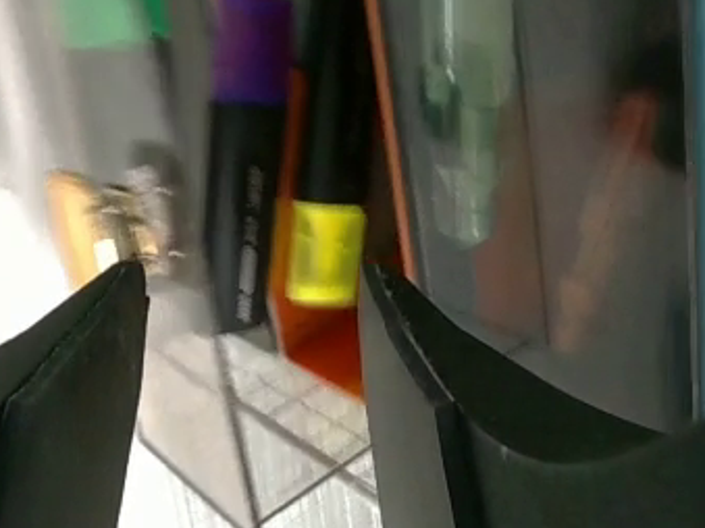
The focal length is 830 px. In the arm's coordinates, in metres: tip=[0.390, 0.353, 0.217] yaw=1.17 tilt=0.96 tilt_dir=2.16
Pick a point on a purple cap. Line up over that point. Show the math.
Purple cap: pixel (250, 55)
Where the gripper would land: (109, 231)
Error right in the image ≈ 0.056 m
Error up in the image ≈ 0.042 m
Image right, in the arm's axes = (cos(yaw), sin(yaw)) = (cos(1.17), sin(1.17)) = (0.390, 0.921)
Image up, in the arm's axes = (-sin(yaw), cos(yaw)) = (-0.921, 0.390)
Move = error right × image right + error up × image up = 0.056 × (0.390, 0.921) + 0.042 × (-0.921, 0.390) = (-0.017, 0.068) m
Target = tip + move = (0.390, 0.353) + (-0.017, 0.068) = (0.373, 0.421) m
Distance to move = √((-0.017)² + 0.068²) = 0.070 m
Lined up already (within 0.02 m)? 0.070 ≥ 0.02, so no
